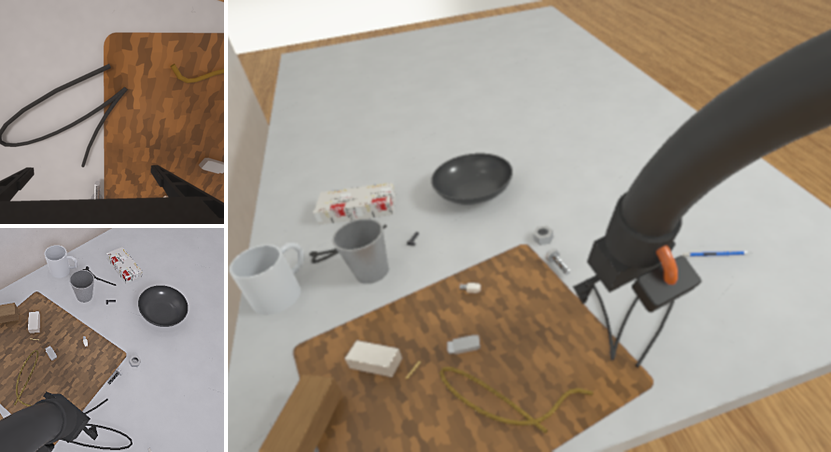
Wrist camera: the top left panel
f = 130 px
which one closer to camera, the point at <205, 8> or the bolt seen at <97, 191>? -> point at <205, 8>
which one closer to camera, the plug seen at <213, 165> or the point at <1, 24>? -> point at <1, 24>
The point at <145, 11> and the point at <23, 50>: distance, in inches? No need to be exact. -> 6
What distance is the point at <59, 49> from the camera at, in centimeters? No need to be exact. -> 14
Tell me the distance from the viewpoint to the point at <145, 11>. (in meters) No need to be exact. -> 0.14
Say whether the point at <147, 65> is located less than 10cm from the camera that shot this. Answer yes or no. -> no
